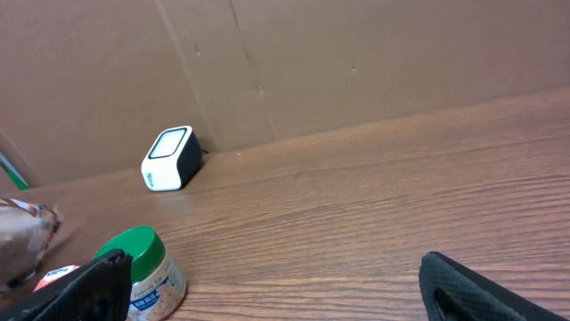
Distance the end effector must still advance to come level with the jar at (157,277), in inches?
Roughly 5.5 in ahead of the tips.
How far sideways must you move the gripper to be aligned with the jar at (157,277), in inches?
Probably 5.0 in to the left.
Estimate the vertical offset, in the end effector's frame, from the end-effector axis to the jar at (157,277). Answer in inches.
Shift 6.2 in down.
